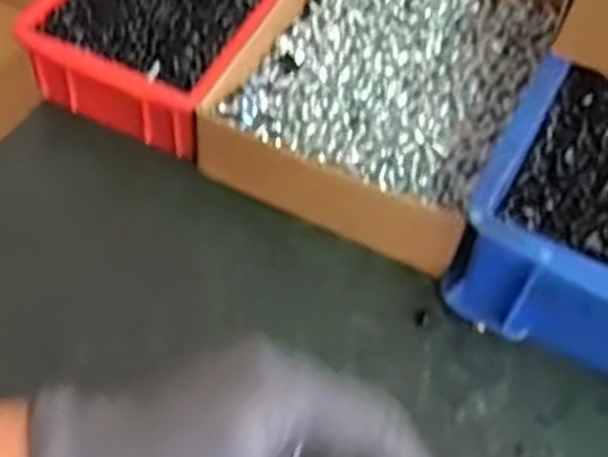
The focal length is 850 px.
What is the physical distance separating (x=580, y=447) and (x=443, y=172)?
0.155 m

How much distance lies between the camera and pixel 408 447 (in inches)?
11.98

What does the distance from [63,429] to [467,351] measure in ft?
0.793

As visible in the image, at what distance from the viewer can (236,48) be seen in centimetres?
49.7

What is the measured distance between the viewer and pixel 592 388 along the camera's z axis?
459 millimetres

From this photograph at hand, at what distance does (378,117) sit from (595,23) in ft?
0.410

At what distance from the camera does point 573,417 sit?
0.446 metres

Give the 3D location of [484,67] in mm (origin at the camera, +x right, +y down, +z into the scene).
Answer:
(110, -100, 546)

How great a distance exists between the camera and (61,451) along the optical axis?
0.925 feet

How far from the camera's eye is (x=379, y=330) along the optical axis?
1.511 ft

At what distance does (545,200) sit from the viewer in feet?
1.497

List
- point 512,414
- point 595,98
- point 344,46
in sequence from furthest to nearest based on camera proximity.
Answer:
point 344,46
point 595,98
point 512,414

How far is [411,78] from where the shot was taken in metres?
0.537

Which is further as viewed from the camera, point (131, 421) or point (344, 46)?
point (344, 46)

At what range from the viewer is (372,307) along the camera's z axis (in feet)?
1.532

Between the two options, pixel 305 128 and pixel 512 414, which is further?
pixel 305 128

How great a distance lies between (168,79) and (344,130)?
10.7 centimetres

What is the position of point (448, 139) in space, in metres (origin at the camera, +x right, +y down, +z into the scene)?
(0.081, -0.051, 0.501)

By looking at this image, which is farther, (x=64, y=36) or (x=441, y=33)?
(x=441, y=33)

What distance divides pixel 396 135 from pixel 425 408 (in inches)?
6.10

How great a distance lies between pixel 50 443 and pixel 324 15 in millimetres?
355

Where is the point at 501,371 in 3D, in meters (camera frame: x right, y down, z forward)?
(0.100, 0.074, 0.457)

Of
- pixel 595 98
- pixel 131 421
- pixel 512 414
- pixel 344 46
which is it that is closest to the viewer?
pixel 131 421
